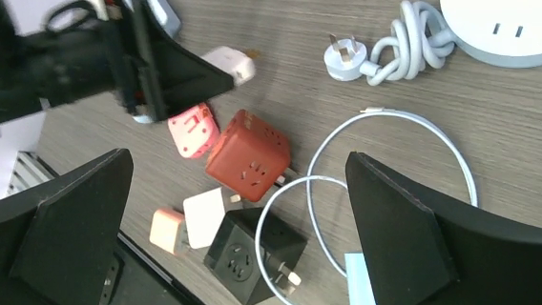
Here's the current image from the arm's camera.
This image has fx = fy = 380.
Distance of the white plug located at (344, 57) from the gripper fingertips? The gap is 201 millimetres.
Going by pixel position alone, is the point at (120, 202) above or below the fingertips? In the picture, the point at (120, 202) is below the fingertips.
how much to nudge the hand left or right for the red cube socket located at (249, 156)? Best guess: 7 millimetres to the right.
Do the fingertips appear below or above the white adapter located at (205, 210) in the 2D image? In the 2D image, the fingertips are above the white adapter located at (205, 210).
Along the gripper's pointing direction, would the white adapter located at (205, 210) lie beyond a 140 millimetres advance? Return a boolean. False
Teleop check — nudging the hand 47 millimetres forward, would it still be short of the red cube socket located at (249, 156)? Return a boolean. True
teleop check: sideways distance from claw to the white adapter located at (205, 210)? Approximately 37 millimetres to the left.
